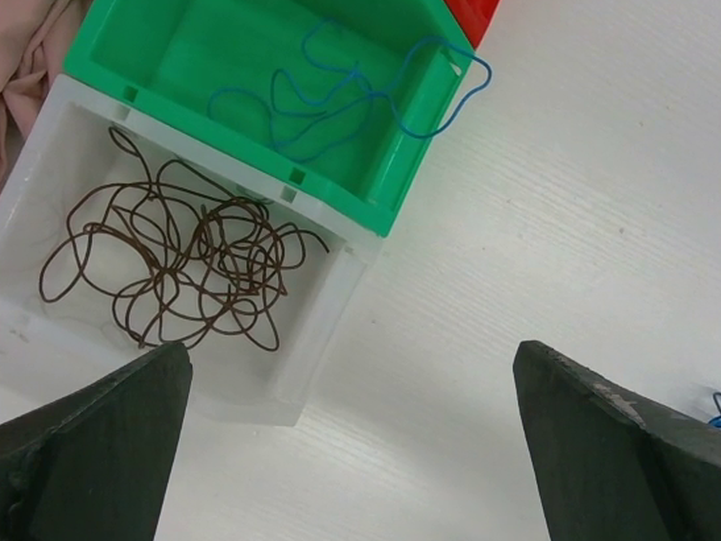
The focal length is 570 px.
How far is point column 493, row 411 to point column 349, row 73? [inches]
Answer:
9.1 in
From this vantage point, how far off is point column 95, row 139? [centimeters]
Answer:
30.5 cm
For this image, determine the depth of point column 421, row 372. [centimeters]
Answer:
36.3 cm
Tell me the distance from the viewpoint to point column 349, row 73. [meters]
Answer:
0.353 m
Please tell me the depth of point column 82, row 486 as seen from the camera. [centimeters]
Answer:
9.0 cm
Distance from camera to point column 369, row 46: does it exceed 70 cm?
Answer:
No
